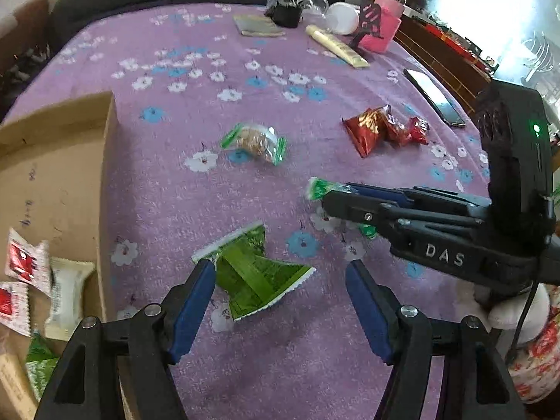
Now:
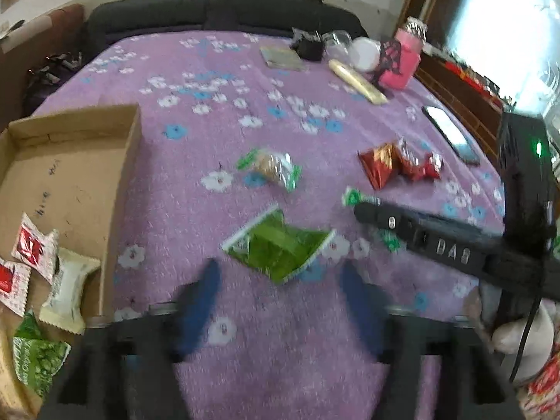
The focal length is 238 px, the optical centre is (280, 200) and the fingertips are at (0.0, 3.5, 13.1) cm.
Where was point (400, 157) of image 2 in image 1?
[385, 123]
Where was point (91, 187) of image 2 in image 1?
[74, 186]
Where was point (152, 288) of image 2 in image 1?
[149, 284]
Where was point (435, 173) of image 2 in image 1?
[421, 138]
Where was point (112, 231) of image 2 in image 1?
[101, 231]
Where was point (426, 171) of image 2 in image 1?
[412, 136]
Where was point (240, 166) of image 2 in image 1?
[223, 144]
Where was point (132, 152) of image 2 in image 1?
[111, 143]
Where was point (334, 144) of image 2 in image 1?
[317, 113]
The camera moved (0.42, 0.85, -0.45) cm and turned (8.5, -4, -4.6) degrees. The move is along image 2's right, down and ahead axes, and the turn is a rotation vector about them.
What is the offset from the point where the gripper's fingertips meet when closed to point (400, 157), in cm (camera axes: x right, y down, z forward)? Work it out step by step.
Same point in image 1: (385, 123)
Lens distortion: too large to triangulate
Depth by eye: about 23.2 cm
Right of the camera: about 13.0 cm
Down from the camera: about -4.7 cm
Offset = (right, down, depth) - fingertips = (13.0, -4.7, 23.2) - (0.0, 3.5, 13.1) = (13.0, -8.2, 10.1) cm
Would the fingertips close on that exact spot? no
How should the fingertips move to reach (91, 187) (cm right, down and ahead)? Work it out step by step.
Same point in image 1: (74, 186)
Lens distortion: too large to triangulate
Depth by eye: about 15.7 cm
Right of the camera: about -16.3 cm
Down from the camera: about -1.2 cm
Offset = (right, down, depth) - fingertips = (-16.3, -1.2, 15.7) - (0.0, 3.5, 13.1) = (-16.3, -4.7, 2.6) cm
Would the fingertips close on that exact spot? no
